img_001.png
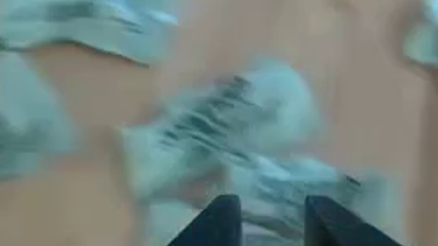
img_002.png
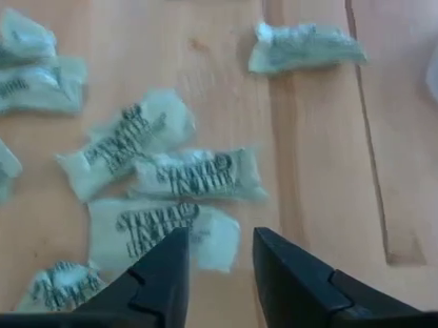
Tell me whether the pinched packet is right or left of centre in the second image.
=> right
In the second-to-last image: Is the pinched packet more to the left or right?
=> left
